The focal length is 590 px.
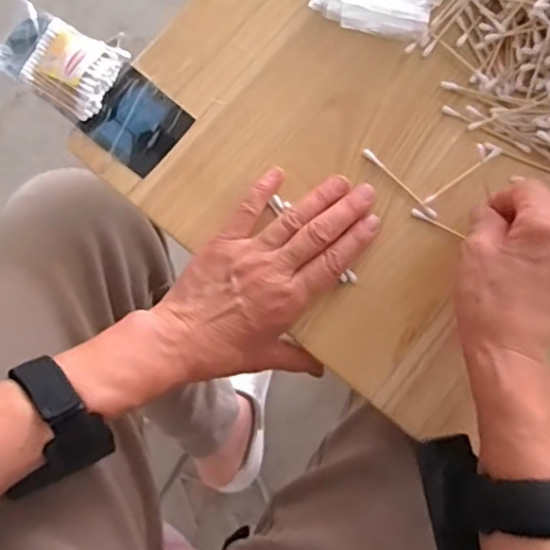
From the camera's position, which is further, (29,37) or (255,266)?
(29,37)

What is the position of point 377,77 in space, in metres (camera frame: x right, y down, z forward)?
(0.079, -0.153, 0.444)

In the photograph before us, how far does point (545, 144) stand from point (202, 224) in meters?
0.261

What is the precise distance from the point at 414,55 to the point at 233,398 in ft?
1.578

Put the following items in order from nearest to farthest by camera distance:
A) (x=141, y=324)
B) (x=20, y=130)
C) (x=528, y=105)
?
(x=141, y=324) → (x=528, y=105) → (x=20, y=130)

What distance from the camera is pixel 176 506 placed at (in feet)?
2.859

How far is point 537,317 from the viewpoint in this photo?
0.336 metres

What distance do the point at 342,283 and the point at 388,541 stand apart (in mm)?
169

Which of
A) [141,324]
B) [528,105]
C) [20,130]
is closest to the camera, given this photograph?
[141,324]

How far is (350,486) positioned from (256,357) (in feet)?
0.393

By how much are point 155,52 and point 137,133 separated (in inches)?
2.60

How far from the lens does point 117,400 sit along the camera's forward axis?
0.359 metres

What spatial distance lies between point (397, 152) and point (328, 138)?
5.3cm

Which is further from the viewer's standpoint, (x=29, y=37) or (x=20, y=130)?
(x=20, y=130)

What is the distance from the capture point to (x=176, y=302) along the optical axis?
40.4cm

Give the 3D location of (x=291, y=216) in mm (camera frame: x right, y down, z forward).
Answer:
(12, -42, 415)

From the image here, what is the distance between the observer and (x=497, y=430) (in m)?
0.322

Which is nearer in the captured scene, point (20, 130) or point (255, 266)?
point (255, 266)

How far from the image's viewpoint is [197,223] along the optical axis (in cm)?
42.9

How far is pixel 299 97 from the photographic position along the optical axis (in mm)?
440

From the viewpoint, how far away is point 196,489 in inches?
37.07

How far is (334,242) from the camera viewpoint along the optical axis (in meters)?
0.414

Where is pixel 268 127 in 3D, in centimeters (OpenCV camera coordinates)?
(-0.5, -11.2, 43.8)
